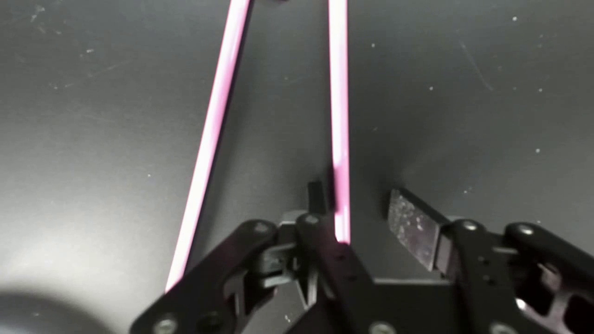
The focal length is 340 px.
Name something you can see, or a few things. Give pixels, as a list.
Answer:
- thin pink clothes hanger (340,116)

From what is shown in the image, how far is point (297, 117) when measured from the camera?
0.158 meters

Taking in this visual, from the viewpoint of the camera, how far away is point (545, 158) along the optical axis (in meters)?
0.155

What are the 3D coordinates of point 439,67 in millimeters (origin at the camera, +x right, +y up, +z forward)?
(60, 44, 146)

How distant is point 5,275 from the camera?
0.204m

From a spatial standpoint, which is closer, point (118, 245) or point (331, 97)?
point (331, 97)

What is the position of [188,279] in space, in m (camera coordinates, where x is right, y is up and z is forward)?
(-0.030, -0.030, 0.093)

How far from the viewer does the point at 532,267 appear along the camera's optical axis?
0.108 metres

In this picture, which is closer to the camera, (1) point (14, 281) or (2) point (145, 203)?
(2) point (145, 203)

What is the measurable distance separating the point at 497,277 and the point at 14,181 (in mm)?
225

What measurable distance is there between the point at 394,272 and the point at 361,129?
0.261ft

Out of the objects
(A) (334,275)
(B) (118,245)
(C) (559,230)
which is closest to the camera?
(A) (334,275)

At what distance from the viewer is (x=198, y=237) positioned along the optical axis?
0.184 m

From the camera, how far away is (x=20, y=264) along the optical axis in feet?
0.658

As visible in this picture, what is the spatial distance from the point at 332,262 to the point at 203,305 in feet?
0.115

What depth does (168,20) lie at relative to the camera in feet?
0.490

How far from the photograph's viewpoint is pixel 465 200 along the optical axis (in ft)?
0.540

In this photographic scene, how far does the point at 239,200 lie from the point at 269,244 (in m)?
0.065
